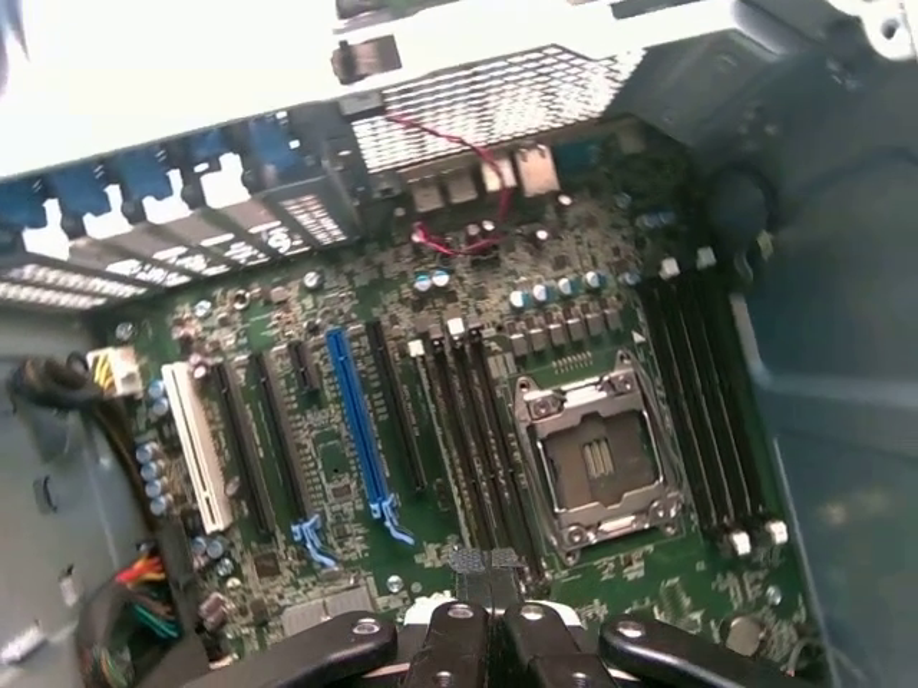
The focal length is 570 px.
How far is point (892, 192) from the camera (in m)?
0.192
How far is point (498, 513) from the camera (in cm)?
29.8
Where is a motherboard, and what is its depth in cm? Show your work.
Position in the image: (375, 409)
Edges: (182, 521), (748, 383)
Size in pixels = sqrt((748 - 182)^2 + (521 - 383)^2) = 583 px
True size: about 31.0 cm
Depth = focal length * true size / size in pixels = 570 * 31.0 / 583 = 30.3 cm
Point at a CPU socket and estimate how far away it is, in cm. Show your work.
Position in the image: (600, 476)
Edges: (575, 383), (618, 536)
Size in pixels = sqrt((618 - 575)^2 + (536 - 383)^2) = 159 px
True size: about 8.5 cm
Depth = focal length * true size / size in pixels = 570 * 8.5 / 159 = 30.5 cm
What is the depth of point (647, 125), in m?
0.286
